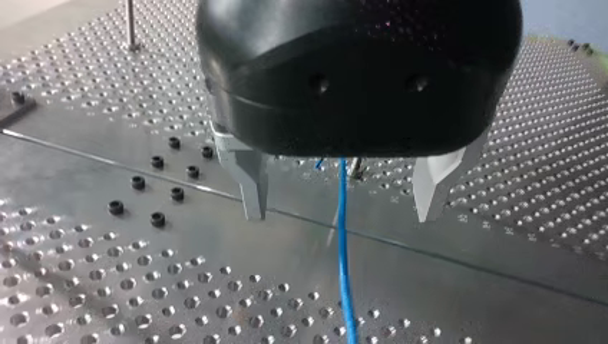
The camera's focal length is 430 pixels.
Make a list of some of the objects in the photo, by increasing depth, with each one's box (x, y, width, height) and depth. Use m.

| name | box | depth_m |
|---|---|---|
| black screw | [108, 201, 15, 14] | 0.303 |
| black screw | [151, 212, 14, 16] | 0.308 |
| black screw | [171, 188, 14, 14] | 0.326 |
| black screw | [132, 176, 13, 15] | 0.327 |
| black screw | [186, 166, 13, 13] | 0.350 |
| black screw | [151, 156, 12, 13] | 0.351 |
| black screw | [202, 146, 12, 13] | 0.373 |
| black screw | [11, 92, 15, 13] | 0.378 |
| metal post | [348, 158, 15, 21] | 0.394 |
| metal post | [125, 0, 14, 52] | 0.501 |

